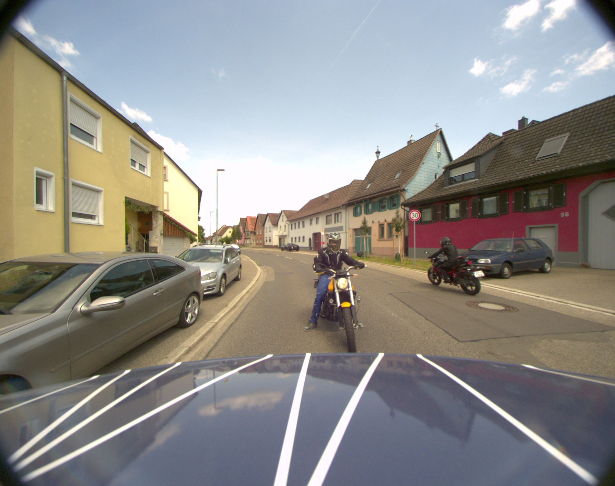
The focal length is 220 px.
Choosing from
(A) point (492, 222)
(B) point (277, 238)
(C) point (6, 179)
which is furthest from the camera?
(B) point (277, 238)

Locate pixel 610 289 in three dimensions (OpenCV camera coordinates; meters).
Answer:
(8.77, 1.27, 6.28)

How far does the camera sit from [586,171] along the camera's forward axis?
8902 mm

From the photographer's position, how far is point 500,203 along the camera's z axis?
12112mm

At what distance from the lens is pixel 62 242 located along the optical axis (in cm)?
651

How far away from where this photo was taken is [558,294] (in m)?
5.88

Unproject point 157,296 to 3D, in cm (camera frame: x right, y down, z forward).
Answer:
(-226, 76, 322)

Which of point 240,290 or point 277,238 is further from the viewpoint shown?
point 277,238

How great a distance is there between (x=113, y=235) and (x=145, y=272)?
25.4 feet

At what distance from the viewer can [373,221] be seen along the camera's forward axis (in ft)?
73.7

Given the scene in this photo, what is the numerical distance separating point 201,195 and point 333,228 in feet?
54.6

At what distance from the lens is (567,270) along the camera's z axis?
31.8 ft

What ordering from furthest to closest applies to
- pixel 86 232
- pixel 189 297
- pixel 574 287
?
pixel 86 232 > pixel 574 287 > pixel 189 297

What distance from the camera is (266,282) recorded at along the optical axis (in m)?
9.63

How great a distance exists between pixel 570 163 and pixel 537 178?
46.3 inches

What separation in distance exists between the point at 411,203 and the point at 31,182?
1902 centimetres

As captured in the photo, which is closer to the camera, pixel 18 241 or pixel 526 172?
pixel 18 241

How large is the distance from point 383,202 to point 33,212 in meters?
22.1

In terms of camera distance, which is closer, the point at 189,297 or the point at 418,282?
the point at 189,297

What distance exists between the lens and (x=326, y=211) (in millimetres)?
31724

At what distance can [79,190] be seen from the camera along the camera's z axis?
286 inches

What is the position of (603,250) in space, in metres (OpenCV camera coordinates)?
(12.34, 0.19, 9.06)

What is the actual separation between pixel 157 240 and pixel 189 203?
36.6 feet
